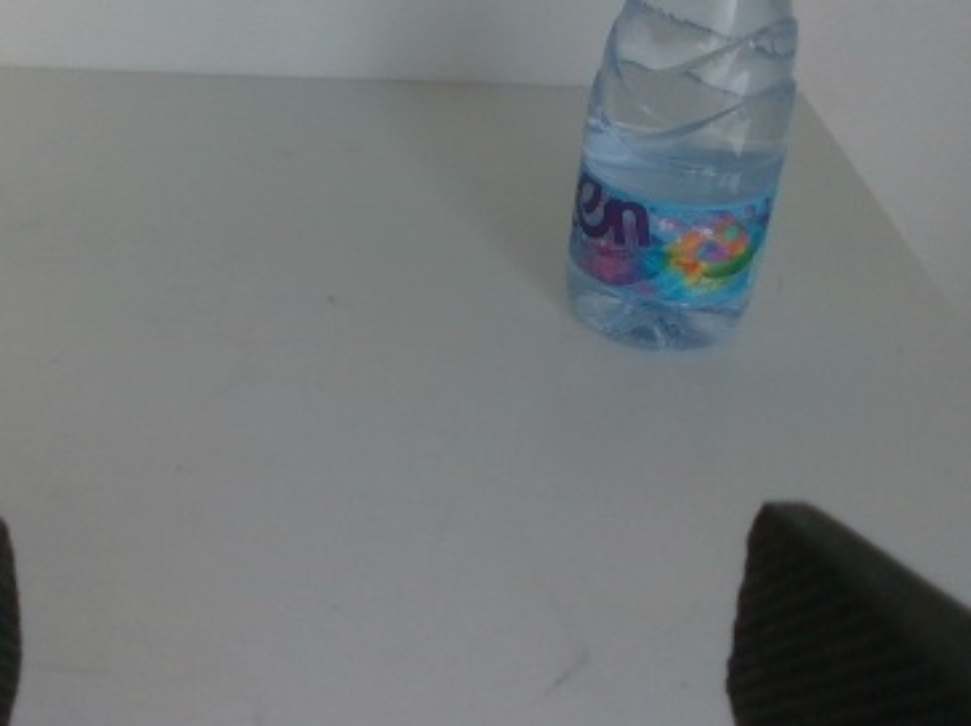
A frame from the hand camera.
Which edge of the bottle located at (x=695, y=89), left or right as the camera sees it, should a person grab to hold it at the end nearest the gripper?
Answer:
left
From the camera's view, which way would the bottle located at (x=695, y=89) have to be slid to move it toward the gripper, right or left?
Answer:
left
